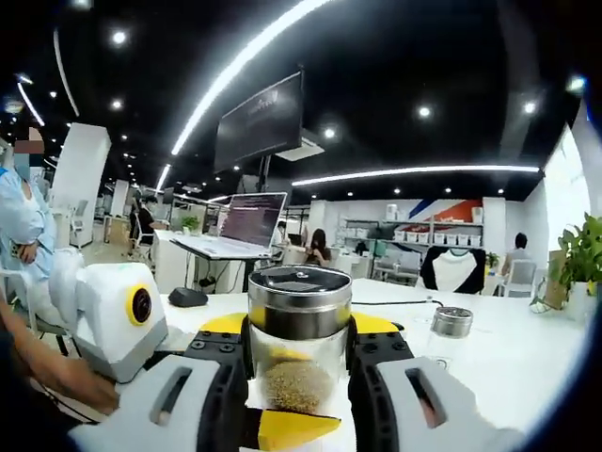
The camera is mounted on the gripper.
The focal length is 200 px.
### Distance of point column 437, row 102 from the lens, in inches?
70.1 in.

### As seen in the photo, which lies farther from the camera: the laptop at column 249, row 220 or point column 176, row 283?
Point column 176, row 283.

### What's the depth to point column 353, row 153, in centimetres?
376.5 cm.

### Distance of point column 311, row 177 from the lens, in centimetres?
497.0 cm.

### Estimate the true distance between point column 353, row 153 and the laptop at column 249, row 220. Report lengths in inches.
139.6 in.

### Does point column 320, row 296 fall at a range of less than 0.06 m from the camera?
No.

